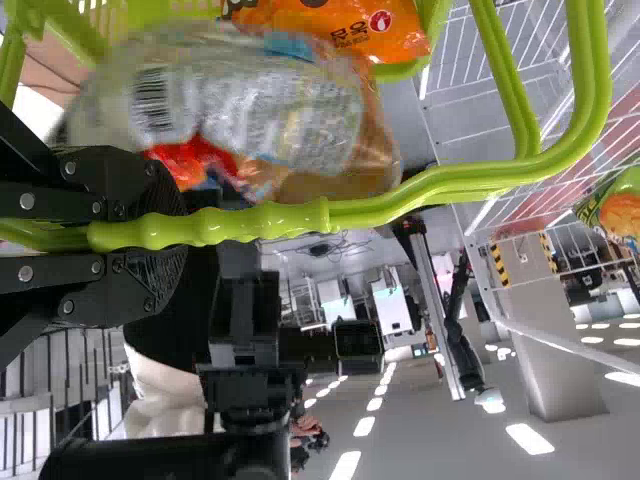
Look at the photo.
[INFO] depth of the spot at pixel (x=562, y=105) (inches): 11.3
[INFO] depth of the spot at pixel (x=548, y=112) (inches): 11.9
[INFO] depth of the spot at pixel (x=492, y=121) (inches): 27.7
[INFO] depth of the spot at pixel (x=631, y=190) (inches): 19.4
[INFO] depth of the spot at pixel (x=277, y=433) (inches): 15.8
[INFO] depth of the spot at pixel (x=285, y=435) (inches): 16.1
